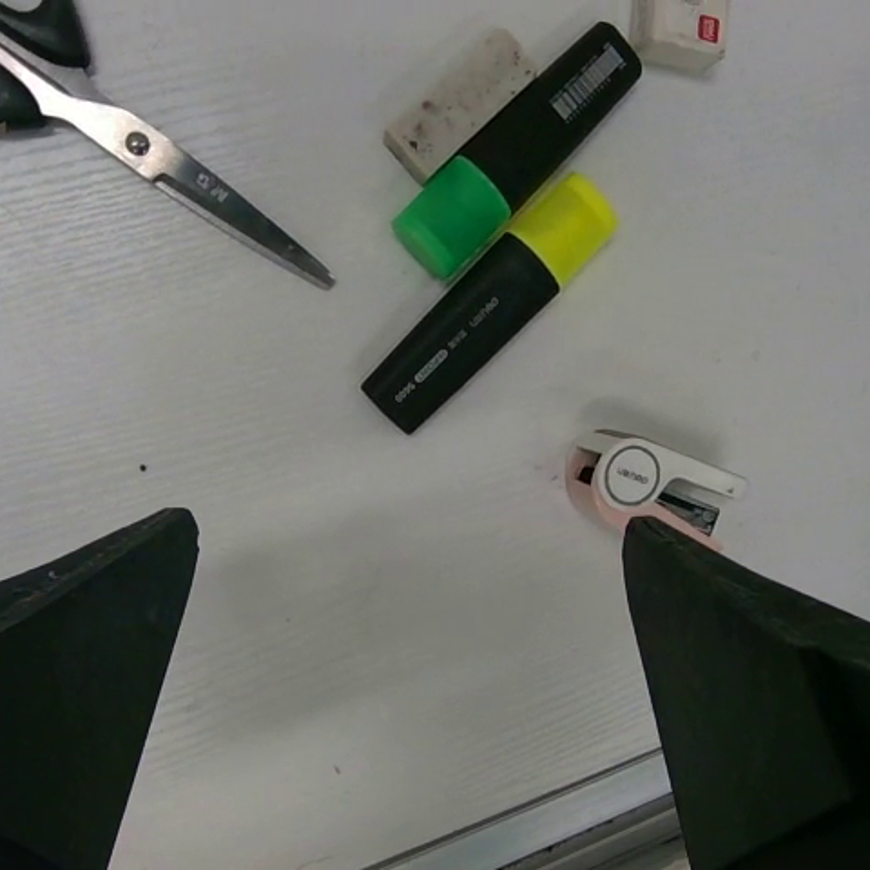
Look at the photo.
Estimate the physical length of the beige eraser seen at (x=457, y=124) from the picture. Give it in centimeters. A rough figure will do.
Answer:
6 cm
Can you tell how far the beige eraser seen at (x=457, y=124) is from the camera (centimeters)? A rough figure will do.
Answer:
23 cm
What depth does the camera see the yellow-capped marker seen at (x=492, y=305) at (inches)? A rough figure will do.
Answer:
9 in
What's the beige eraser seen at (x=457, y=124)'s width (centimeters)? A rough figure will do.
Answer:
2 cm
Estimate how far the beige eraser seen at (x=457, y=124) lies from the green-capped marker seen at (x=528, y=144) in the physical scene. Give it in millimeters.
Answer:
24 mm
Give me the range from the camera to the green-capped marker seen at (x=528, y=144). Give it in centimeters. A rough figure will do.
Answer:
23 cm
